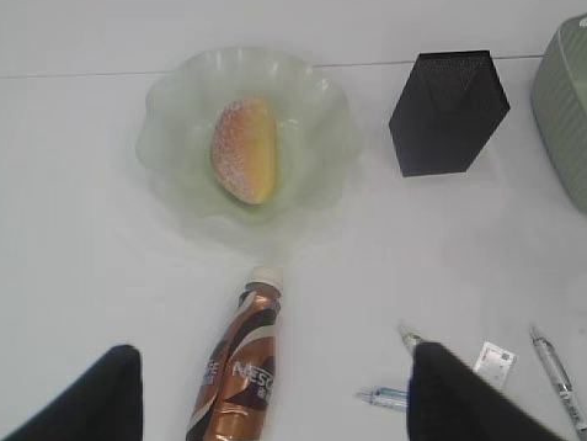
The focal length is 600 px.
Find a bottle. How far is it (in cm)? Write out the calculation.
Position in the image: (239, 377)
Endpoints: (208, 361), (273, 379)
Span in the image = sqrt((273 - 208)^2 + (379 - 361)^2) = 67 px
Real span ≈ 5.5 cm
Depth = focal length * real span / span in the image = 600 * 5.5 / 67 = 49.3 cm
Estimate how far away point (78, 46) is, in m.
0.693
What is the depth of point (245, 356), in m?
0.486
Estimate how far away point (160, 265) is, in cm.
57.7
